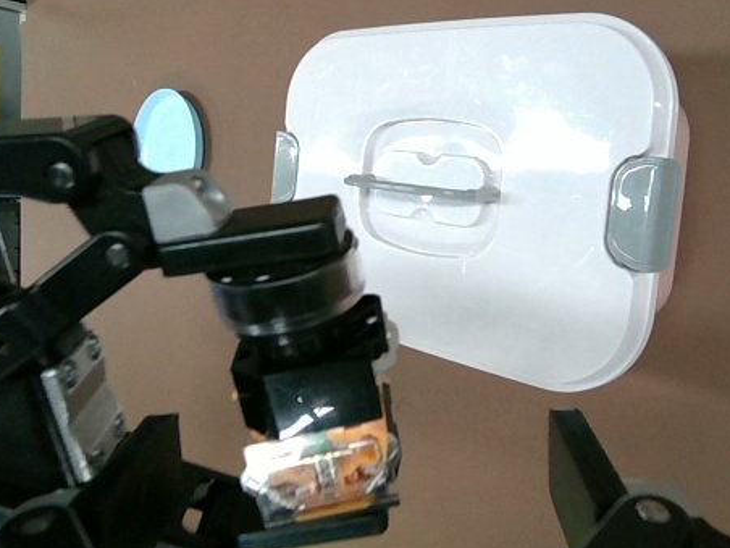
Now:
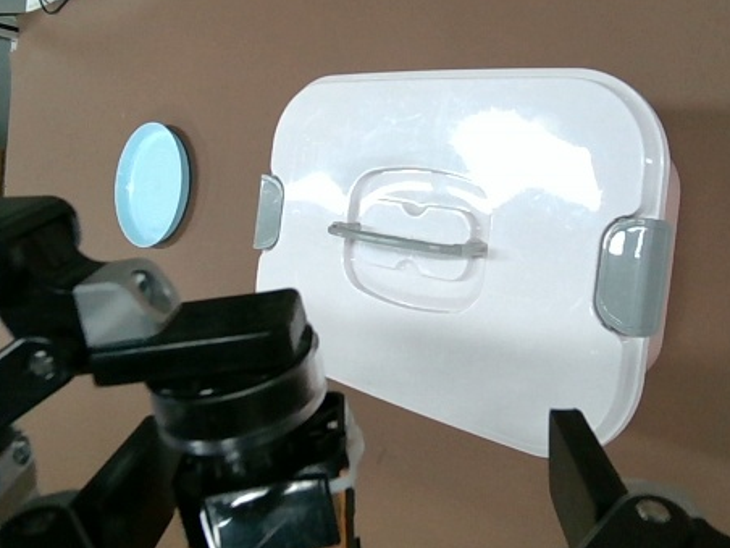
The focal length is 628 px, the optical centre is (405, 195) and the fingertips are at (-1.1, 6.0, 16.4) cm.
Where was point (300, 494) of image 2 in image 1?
[346, 373]
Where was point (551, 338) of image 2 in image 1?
[563, 277]
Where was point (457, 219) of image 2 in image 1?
[470, 166]
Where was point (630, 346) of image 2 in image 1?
[641, 282]
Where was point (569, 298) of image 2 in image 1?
[580, 237]
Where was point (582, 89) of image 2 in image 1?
[591, 33]
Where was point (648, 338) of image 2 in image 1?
[658, 274]
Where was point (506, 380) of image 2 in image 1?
[519, 319]
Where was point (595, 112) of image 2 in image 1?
[604, 55]
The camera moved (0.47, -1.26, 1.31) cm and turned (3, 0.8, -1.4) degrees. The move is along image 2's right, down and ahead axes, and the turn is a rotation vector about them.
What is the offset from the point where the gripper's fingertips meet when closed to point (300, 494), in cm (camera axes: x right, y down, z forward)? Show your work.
In image 1: (346, 373)
Lens distortion: small
Corrected for the turn = (346, 373) rotated by (-3, -0.8, 1.4) degrees = (331, 408)
Parallax in y = 408 - 494 = -86 px
Pixels from centre = 408 - 195 = 213 px
Depth = (focal length * move down - pixels from centre * move ahead) / parallax = (628 * (-1.26) - 213 * 1.31) / (-86) = (-791.28 - 279.03) / (-86) = -1070.31 / (-86) = 12.4 cm
Right of the camera = (x - centre x) * depth / focal length = (300 - 405) * 12.4 / 628 = -2.1 cm
Down from the camera = (y - centre y) * depth / focal length = (494 - 195) * 12.4 / 628 = 5.9 cm
Offset = (right, down, depth) - fingertips = (-2.1, 5.9, 12.4) - (-1.1, 6.0, 16.4) = (-1.0, -0.1, -4.0) cm
Between the fingers? maybe
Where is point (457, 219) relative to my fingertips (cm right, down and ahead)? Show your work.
In image 1: (470, 166)
Lens distortion: small
Corrected for the turn = (470, 166) rotated by (-3, -0.8, 1.4) degrees = (461, 200)
Parallax in y = 200 - 219 = -19 px
Pixels from centre = 200 - 195 = 5 px
Depth = (focal length * move down - pixels from centre * move ahead) / parallax = (628 * (-1.26) - 5 * 1.31) / (-19) = (-791.28 - 6.55) / (-19) = -797.83 / (-19) = 42.0 cm
Right of the camera = (x - centre x) * depth / focal length = (457 - 405) * 42.0 / 628 = 3.5 cm
Down from the camera = (y - centre y) * depth / focal length = (219 - 195) * 42.0 / 628 = 1.6 cm
Offset = (right, down, depth) - fingertips = (3.5, 1.6, 42.0) - (-1.1, 6.0, 16.4) = (4.6, -4.4, 25.6) cm
Between the fingers? no
